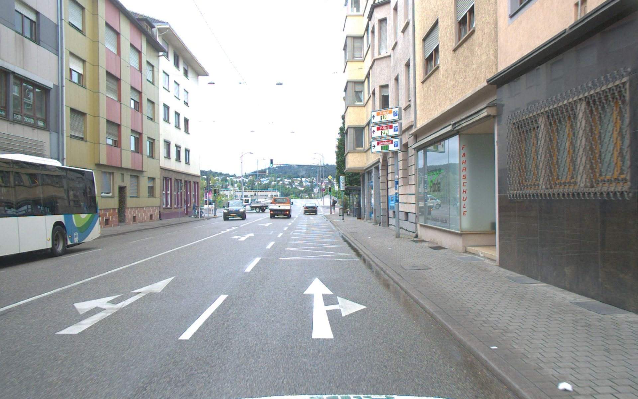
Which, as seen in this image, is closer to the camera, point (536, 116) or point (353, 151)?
point (536, 116)

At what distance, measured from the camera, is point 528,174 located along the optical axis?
10108 millimetres

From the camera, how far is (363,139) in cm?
3943

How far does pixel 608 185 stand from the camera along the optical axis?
7.65 metres

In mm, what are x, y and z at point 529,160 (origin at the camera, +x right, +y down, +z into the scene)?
(3829, -638, 10015)

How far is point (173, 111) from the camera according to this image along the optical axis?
2009 inches

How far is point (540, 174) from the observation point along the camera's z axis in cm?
949

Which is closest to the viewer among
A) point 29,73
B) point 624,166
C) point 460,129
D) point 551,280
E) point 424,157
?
point 624,166

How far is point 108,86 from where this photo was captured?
112 ft

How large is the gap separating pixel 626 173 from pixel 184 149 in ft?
169

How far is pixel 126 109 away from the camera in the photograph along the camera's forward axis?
36694mm

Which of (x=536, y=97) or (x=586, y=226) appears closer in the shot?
(x=586, y=226)

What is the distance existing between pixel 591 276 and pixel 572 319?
1304 millimetres

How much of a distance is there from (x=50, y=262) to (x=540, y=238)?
13391 millimetres

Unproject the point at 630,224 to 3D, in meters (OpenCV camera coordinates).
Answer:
(3.95, 0.35, 6.93)

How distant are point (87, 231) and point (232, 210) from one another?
2908cm

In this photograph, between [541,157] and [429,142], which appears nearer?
[541,157]

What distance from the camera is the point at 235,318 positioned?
7.55 metres

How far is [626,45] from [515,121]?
352 cm

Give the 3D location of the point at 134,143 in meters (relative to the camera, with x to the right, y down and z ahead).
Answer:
(-14.24, -3.74, 40.22)

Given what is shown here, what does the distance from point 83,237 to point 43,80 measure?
11.3 m

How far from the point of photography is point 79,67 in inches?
1199

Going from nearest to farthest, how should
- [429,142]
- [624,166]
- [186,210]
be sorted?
[624,166] < [429,142] < [186,210]
